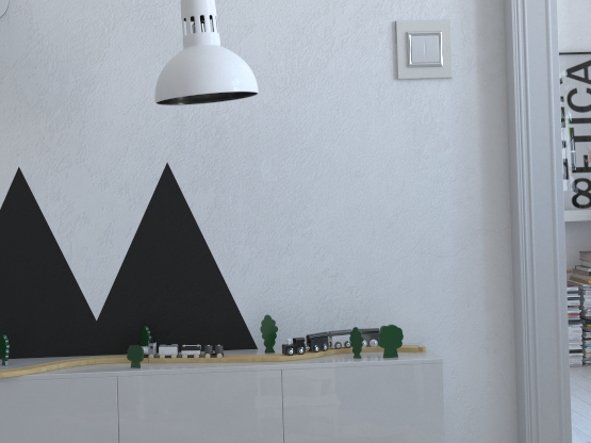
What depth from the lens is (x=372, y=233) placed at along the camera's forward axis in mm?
2102

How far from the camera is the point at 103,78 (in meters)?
2.01

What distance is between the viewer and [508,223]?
2140 mm

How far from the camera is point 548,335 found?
2.12 metres

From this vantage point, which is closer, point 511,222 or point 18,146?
point 18,146

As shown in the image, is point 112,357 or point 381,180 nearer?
point 112,357

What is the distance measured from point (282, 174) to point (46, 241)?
533mm

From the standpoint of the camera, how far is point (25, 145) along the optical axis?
1994 mm

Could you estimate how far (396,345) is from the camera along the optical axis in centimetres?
197

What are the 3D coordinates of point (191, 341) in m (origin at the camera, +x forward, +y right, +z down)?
(2.06, -0.23, 0.26)

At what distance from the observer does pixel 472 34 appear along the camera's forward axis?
211 centimetres

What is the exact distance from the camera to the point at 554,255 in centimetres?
211

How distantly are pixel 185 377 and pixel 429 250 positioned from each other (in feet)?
2.02

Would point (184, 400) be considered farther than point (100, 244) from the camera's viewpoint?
No

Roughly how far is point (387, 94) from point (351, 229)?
12.1 inches

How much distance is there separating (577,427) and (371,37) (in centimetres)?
224

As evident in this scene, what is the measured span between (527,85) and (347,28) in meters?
0.41

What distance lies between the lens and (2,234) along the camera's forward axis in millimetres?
1999

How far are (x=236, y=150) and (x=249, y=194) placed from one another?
0.33ft

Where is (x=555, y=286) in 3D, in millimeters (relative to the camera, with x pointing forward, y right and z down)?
(2111, 560, 140)

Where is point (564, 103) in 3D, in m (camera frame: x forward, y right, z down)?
(5.06, 1.41, -0.62)
